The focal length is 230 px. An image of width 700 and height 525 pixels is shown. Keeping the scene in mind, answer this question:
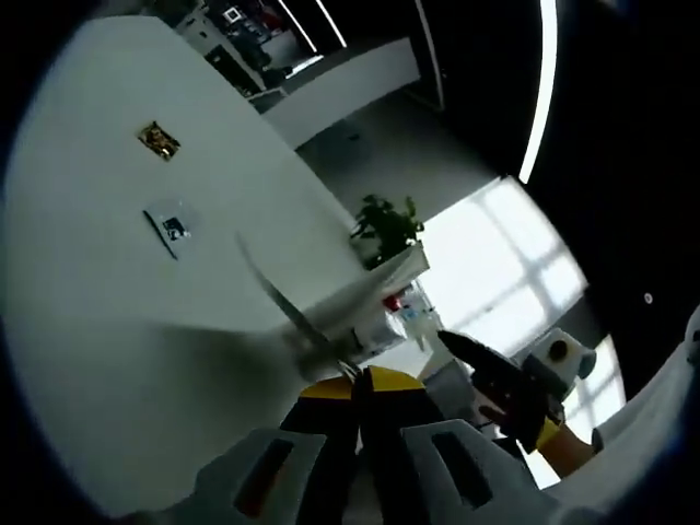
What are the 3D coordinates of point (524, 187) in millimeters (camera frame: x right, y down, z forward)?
(2074, -908, 2167)

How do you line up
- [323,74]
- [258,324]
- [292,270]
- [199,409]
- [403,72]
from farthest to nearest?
1. [403,72]
2. [323,74]
3. [292,270]
4. [258,324]
5. [199,409]

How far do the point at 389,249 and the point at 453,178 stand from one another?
212.1 centimetres

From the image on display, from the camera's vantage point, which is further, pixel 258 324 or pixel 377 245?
pixel 377 245

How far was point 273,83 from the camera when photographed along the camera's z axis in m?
2.81

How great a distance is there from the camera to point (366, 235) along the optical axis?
3.384 feet

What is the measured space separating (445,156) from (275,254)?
2972 millimetres

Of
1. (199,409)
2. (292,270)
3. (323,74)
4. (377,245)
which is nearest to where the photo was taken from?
(199,409)

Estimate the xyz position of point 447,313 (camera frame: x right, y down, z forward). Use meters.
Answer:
(0.949, 0.525, 2.193)

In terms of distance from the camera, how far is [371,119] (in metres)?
3.21

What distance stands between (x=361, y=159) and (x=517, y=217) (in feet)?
7.21

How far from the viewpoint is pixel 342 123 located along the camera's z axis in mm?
3366

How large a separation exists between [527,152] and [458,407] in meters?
2.32

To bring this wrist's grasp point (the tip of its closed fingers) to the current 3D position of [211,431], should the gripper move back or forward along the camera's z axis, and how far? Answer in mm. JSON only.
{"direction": "back", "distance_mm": 18}

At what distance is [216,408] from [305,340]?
14.3 centimetres

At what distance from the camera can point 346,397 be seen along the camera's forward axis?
0.08 meters

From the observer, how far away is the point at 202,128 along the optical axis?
0.32m

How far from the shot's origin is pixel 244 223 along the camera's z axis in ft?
1.05

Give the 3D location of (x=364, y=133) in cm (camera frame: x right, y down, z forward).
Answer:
(15.1, -195.5, 316.1)

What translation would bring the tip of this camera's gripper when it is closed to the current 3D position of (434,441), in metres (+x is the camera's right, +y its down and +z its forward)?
(0.026, 0.001, -0.075)

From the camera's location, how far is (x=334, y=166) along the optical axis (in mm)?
3161

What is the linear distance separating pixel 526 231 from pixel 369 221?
211.8cm

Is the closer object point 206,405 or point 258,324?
point 206,405

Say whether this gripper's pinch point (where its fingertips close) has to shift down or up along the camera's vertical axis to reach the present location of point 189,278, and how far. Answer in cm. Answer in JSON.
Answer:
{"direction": "up", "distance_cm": 3.5}

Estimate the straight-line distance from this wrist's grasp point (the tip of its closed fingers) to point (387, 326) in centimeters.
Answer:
11.4

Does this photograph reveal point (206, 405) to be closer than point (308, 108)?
Yes

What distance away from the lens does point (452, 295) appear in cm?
222.8
